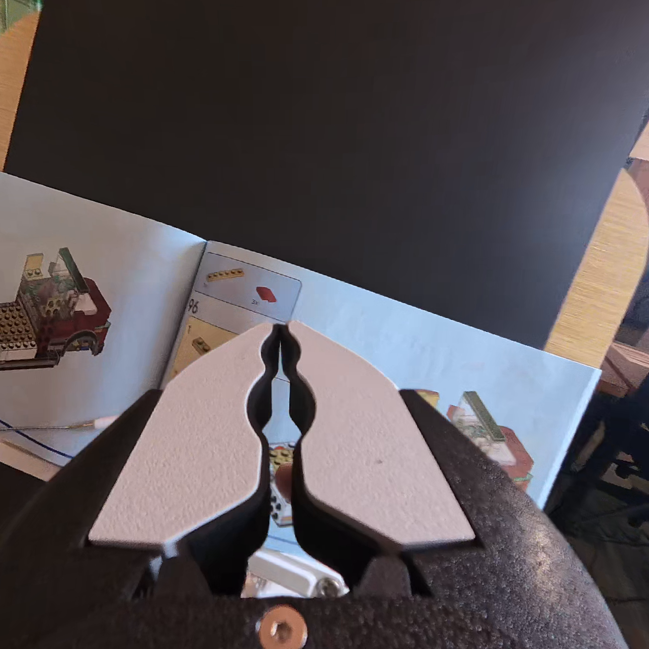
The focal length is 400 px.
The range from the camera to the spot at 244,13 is 19.1 cm.
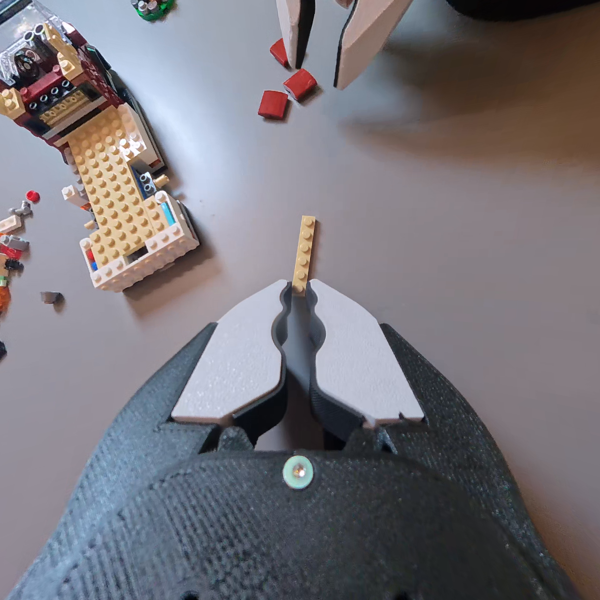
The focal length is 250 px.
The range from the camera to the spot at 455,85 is 14.9 cm.
